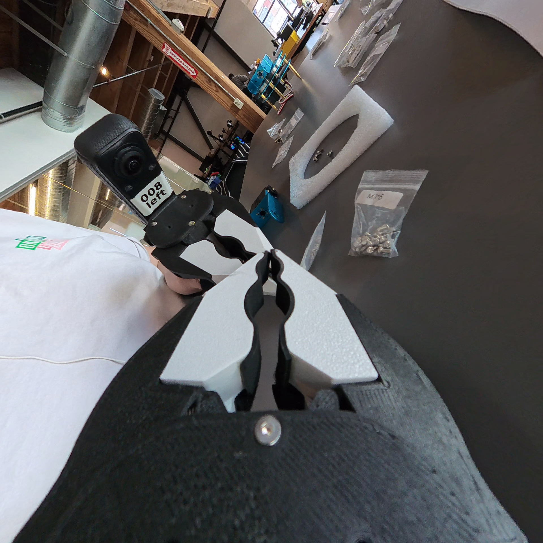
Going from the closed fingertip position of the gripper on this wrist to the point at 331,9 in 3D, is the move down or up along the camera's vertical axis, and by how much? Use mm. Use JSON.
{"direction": "up", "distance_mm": 3167}

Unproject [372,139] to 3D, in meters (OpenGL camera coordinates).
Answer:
(0.091, 0.119, -0.205)

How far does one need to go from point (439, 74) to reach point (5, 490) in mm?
435

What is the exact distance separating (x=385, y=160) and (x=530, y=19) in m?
0.09

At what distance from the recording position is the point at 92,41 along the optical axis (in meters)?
2.24

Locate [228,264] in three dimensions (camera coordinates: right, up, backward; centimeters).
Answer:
(-3.5, 0.6, -18.4)

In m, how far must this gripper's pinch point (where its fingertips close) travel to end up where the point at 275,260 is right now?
0.03

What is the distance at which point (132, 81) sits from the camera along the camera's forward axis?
4.97m

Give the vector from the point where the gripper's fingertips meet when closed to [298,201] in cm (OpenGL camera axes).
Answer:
(3.2, 6.6, -10.2)

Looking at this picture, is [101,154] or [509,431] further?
[101,154]

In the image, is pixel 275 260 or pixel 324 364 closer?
pixel 324 364

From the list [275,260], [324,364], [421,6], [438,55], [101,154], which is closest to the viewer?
[324,364]

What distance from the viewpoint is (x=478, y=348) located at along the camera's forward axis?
8.9 centimetres

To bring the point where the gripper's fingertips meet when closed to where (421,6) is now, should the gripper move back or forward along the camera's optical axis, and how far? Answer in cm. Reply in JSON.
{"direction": "forward", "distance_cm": 10.0}

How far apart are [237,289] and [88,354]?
0.22 meters

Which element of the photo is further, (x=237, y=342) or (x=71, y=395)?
(x=71, y=395)

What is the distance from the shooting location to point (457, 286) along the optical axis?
0.10 metres

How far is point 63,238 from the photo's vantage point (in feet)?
1.00

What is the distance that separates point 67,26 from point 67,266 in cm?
343.2

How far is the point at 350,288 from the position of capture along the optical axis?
153mm

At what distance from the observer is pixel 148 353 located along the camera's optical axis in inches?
2.81

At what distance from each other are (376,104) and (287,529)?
0.27 meters

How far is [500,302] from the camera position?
0.295 feet

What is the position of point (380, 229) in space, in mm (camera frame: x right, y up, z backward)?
(69, 27, -143)

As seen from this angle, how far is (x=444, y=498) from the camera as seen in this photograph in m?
0.04

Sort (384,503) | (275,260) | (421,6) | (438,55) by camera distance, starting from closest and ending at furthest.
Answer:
(384,503) → (275,260) → (438,55) → (421,6)

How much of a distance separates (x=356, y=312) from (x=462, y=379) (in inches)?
1.95
